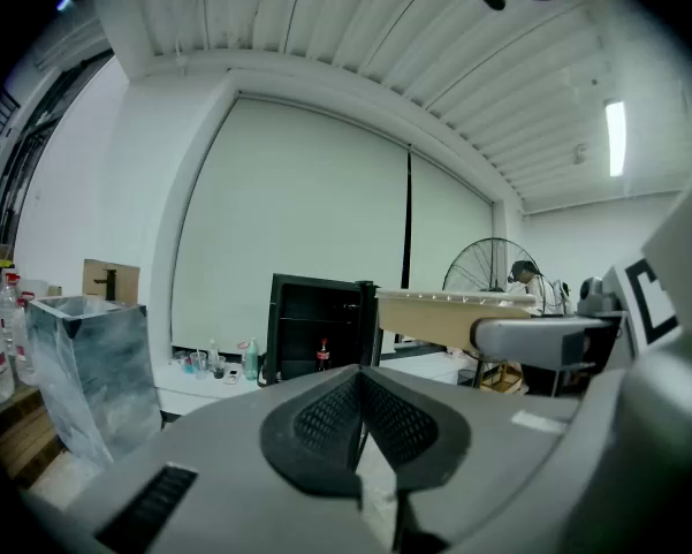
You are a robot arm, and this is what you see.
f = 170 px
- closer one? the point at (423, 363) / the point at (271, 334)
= point at (271, 334)
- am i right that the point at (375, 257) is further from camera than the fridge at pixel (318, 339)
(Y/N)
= Y.
